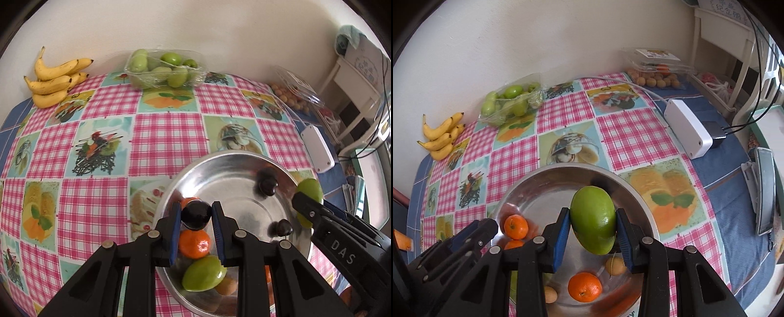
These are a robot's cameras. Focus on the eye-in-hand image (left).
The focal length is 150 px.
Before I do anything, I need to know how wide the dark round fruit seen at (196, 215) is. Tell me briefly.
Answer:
The dark round fruit seen at (196, 215) measures 2.3 centimetres across.
